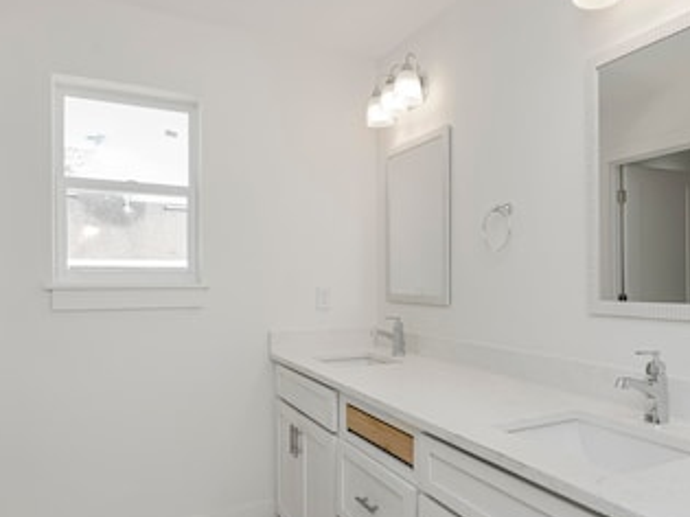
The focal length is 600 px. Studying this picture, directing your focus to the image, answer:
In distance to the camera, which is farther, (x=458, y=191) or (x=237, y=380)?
(x=237, y=380)

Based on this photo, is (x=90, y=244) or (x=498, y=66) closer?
(x=498, y=66)

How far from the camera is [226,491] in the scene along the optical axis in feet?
9.41

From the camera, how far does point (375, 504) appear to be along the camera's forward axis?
179 centimetres

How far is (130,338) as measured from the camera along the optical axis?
2.79m

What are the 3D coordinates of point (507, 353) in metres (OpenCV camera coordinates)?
(0.59, 0.35, 2.10)

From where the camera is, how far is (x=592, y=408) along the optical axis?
1572 mm

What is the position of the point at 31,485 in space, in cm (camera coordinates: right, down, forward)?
(-121, 92, 262)

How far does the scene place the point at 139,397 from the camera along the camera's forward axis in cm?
279

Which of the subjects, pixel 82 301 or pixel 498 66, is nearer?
pixel 498 66

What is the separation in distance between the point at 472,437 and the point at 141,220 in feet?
6.70

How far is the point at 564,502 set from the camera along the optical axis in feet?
3.31

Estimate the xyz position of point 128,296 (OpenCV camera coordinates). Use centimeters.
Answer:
(-89, 18, 278)

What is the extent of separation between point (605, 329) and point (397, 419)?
670mm

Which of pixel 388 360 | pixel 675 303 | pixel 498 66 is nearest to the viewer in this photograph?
pixel 675 303

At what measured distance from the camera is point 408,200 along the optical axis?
286cm

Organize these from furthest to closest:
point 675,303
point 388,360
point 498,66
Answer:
point 388,360, point 498,66, point 675,303

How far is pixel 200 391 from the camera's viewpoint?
287 cm

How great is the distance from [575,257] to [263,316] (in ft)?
5.35

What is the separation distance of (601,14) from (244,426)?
2.28 m

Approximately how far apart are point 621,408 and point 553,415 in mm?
217

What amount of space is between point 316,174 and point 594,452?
2027mm

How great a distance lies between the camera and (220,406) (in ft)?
9.49
